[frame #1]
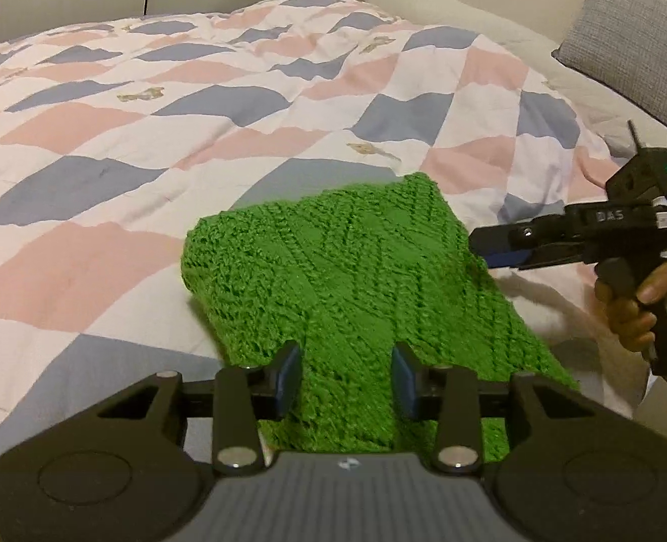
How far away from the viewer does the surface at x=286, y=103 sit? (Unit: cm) ~54.4 cm.
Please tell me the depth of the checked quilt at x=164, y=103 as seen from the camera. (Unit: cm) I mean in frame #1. ~46.4 cm.
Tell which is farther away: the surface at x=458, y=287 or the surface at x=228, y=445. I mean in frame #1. The surface at x=458, y=287.
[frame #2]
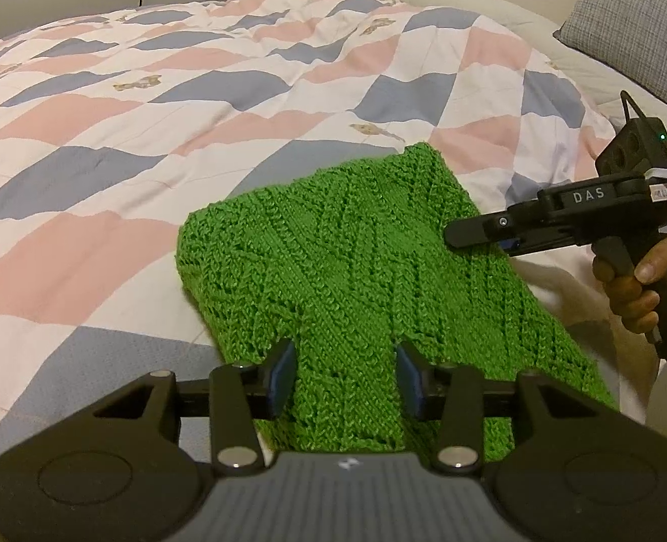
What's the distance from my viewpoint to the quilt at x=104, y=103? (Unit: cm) ~40.1 cm.
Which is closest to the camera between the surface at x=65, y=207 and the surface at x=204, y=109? The surface at x=65, y=207.
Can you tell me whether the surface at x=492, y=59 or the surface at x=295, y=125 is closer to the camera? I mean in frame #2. The surface at x=295, y=125.
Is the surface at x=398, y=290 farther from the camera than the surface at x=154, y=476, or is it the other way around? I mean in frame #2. The surface at x=398, y=290.
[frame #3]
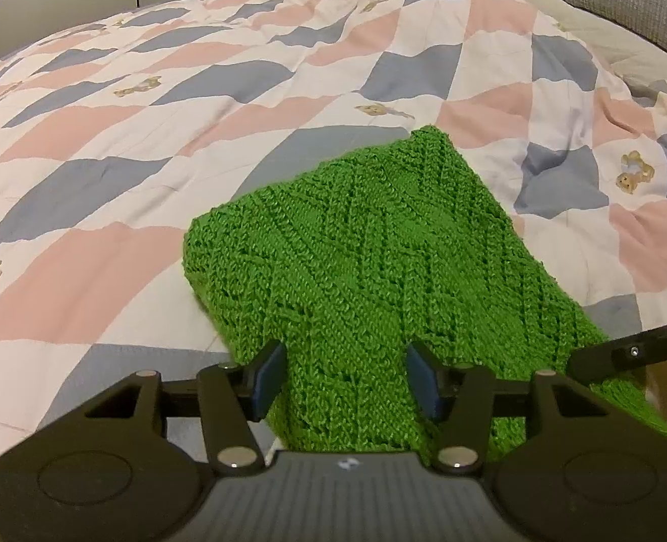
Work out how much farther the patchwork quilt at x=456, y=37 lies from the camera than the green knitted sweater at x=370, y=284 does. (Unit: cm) ~31.2 cm.
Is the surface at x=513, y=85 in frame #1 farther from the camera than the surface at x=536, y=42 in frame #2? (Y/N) N.
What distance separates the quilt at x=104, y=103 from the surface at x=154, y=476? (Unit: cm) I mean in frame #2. ~51.6 cm.
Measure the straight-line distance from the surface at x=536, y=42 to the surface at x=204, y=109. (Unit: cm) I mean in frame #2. ~93.7 cm.
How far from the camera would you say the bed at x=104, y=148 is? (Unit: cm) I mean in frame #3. ~35.7 cm.
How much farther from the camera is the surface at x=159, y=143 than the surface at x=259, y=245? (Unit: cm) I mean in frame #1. ~18.3 cm.
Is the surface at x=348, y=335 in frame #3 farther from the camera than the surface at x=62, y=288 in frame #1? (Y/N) N.
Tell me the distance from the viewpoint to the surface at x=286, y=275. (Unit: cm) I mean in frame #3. ~18.8 cm.
